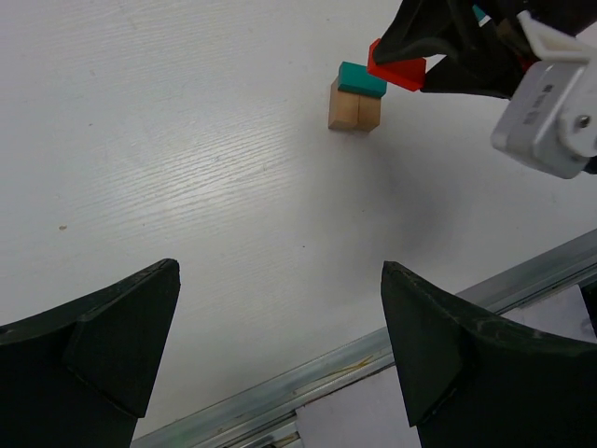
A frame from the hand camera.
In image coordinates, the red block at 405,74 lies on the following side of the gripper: right.
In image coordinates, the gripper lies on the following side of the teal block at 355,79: left.
